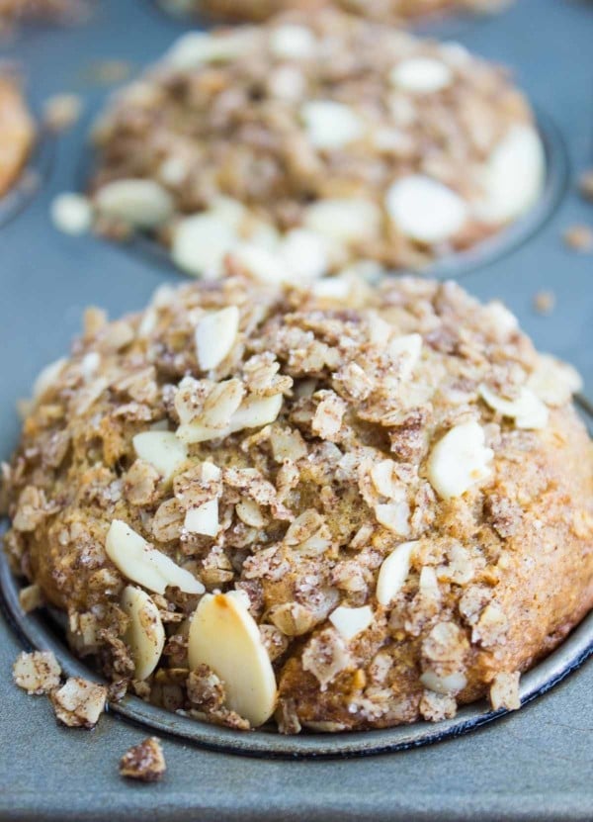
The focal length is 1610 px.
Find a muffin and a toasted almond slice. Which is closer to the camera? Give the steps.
Muffin: pixel (317, 149), depth ≈ 26.3 cm
Toasted almond slice: pixel (233, 655), depth ≈ 17.5 cm
Compare the depths: 17.5 < 26.3
Answer: toasted almond slice
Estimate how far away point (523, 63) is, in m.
0.317
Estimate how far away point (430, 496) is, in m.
0.182
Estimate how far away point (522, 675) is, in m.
0.183
